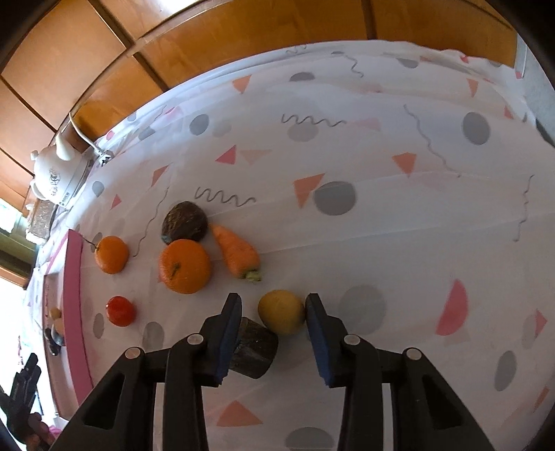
Out of point column 355, row 99 and point column 375, row 243, closest to the camera is point column 375, row 243.
Looking through the camera, point column 162, row 206 is about 8.0 in away.
Seen from the camera, point column 105, row 186 lies at a depth of 10.5 in.
Point column 111, row 118 has a depth from the camera of 12.8 in.
Point column 310, row 344 lies at roughly 4.6 in from the camera.
